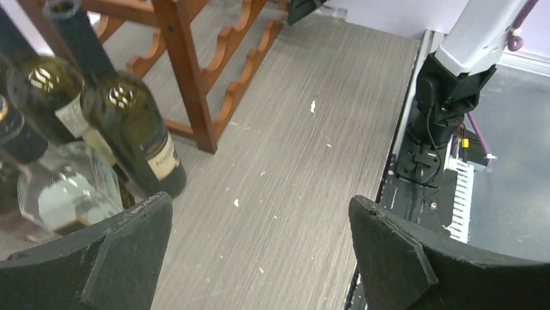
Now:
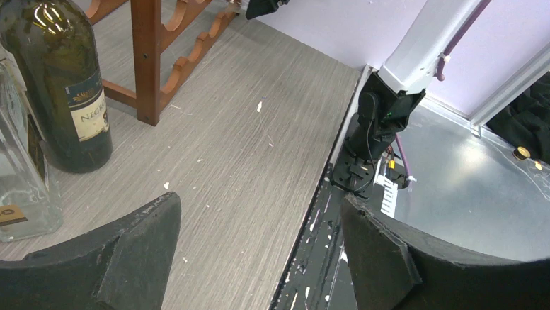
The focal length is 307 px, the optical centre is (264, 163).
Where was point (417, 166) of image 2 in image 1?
[497, 140]
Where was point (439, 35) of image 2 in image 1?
[502, 6]
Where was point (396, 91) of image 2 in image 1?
[456, 75]
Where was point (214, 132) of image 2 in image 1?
[272, 142]
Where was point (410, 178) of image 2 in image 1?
[489, 156]
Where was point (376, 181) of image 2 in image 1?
[447, 167]
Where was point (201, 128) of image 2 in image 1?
[259, 141]
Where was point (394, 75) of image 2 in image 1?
[453, 57]
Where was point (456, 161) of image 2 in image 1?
[549, 125]
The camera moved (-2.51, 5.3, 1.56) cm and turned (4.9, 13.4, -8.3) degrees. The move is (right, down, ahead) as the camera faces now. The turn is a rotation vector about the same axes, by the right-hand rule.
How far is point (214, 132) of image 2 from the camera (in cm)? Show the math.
In image 1: (272, 142)
Lens distortion: small
Without the rotation = (272, 142) rotated by (-4.9, -13.4, 8.3) degrees = (201, 164)
Shift in y = 164 - 132 = 32 px
Pixels from centre = 164 - 163 = 1 px
Depth = (focal length * move down - pixels from centre * move ahead) / shift = (307 * 5.3 - 1 * 1.56) / 32 = (1627.1 - 1.56) / 32 = 1625.54 / 32 = 50.8 cm
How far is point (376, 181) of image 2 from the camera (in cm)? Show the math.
In image 1: (447, 167)
Lens distortion: small
Without the rotation = (447, 167) rotated by (-4.9, -13.4, 8.3) degrees = (357, 211)
Shift in y = 211 - 181 = 30 px
Pixels from centre = 211 - 163 = 48 px
Depth = (focal length * move down - pixels from centre * move ahead) / shift = (307 * 5.3 - 48 * 1.56) / 30 = (1627.1 - 74.88) / 30 = 1552.22 / 30 = 51.7 cm
